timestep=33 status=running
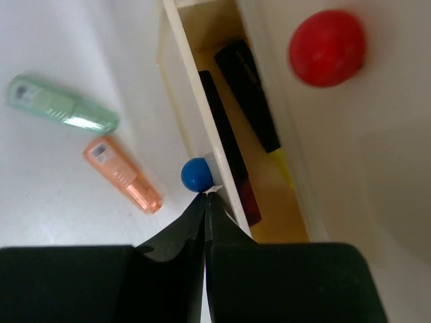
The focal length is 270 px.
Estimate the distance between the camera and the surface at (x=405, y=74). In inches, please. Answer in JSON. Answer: {"result_in": 2.2}
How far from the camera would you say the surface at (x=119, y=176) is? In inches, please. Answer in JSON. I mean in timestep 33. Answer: {"result_in": 9.2}
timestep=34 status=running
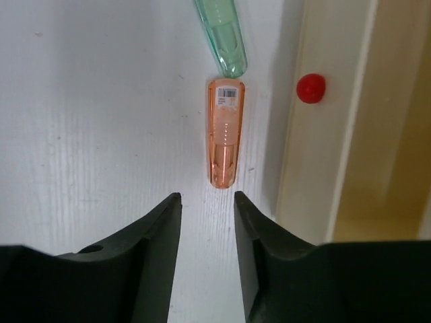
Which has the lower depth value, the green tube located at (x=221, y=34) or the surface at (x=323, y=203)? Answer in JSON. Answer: {"result": "surface at (x=323, y=203)"}
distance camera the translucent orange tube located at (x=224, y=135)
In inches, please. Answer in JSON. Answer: {"result_in": 7.7}
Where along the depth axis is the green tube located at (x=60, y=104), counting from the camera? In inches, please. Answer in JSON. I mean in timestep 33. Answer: {"result_in": 8.6}
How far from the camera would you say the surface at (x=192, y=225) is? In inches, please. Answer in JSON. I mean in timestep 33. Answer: {"result_in": 3.8}
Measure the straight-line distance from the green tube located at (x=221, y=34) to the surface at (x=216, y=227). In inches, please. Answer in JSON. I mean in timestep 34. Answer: {"result_in": 6.0}
